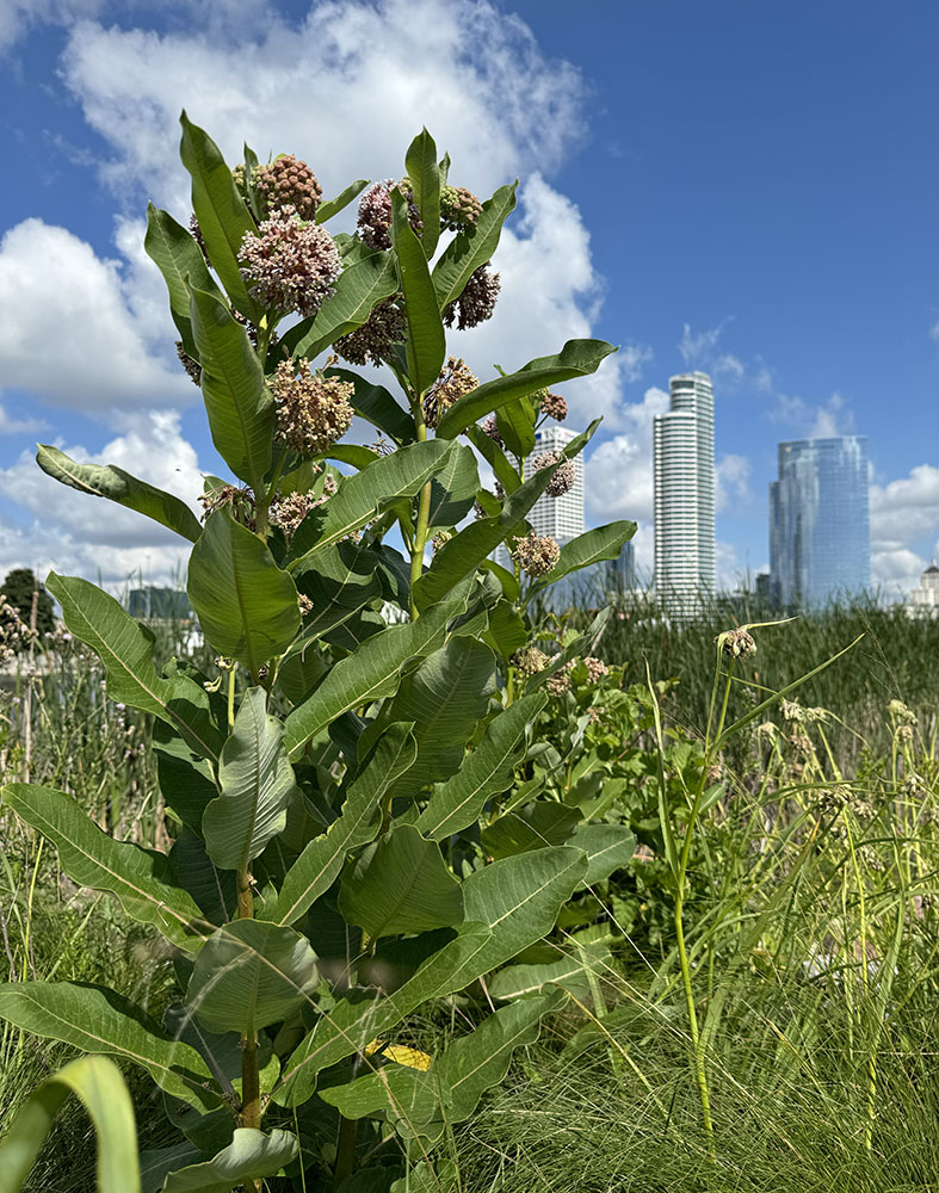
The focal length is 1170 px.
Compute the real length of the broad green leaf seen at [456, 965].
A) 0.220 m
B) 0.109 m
A
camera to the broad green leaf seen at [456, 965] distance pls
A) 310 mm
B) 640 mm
B
